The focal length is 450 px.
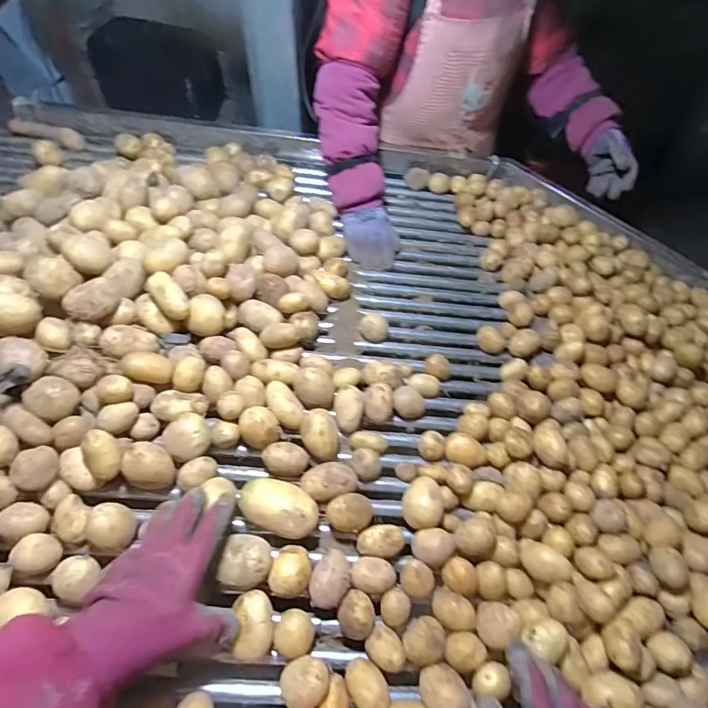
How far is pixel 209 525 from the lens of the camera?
442 millimetres

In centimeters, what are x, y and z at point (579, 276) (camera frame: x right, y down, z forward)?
(38.1, -13.0, 75.3)

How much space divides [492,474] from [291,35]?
0.814m

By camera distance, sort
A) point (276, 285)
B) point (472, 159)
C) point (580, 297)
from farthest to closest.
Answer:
point (472, 159) > point (580, 297) > point (276, 285)

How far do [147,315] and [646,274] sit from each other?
84.1 centimetres

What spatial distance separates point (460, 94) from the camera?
0.806m

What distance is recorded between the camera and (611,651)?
44.4 cm

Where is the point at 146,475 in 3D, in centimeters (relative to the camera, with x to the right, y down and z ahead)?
(-23.4, 13.7, 50.2)

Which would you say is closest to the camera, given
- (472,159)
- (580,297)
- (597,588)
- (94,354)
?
(597,588)

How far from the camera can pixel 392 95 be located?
0.830 metres

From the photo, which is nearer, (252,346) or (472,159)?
(252,346)

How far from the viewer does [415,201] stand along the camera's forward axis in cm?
89.7

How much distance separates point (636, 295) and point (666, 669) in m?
0.532

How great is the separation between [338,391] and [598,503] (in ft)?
1.146

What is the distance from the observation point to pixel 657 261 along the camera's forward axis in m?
0.831

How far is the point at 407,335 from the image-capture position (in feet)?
2.347

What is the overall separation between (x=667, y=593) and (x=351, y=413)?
0.406m

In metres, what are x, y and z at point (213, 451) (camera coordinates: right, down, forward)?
(-0.178, 0.124, 0.566)

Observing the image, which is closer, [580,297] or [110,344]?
[110,344]

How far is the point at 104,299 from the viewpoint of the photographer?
1.828 feet

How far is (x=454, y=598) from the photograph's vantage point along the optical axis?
476 millimetres

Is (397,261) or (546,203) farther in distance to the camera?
(546,203)

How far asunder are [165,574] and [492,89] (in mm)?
916
